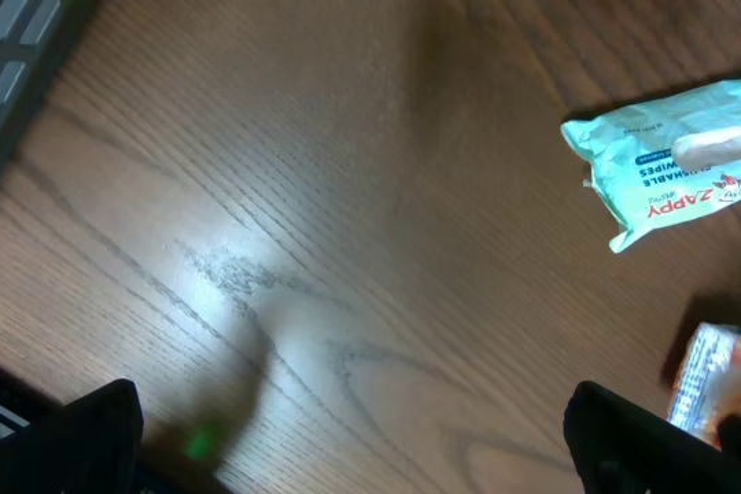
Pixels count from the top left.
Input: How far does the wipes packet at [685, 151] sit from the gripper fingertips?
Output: About 24.7 centimetres straight-line.
